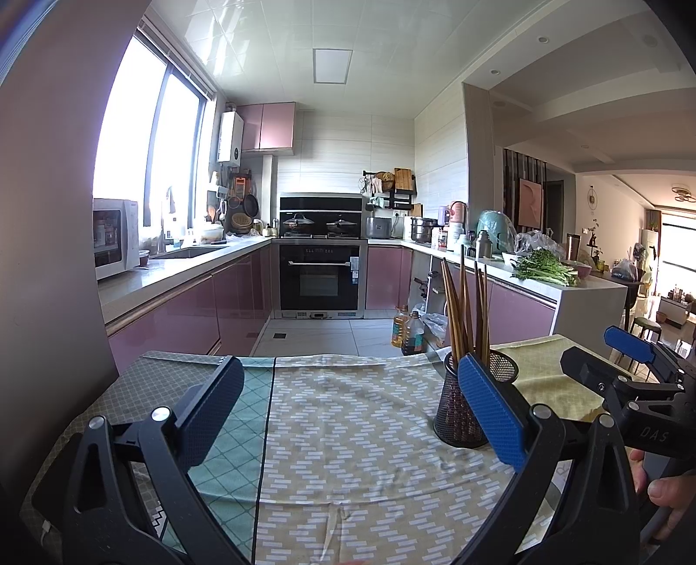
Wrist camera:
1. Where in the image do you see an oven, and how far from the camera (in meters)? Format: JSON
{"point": [321, 278], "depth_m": 2.59}
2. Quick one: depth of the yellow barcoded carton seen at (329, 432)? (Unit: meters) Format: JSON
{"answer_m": null}
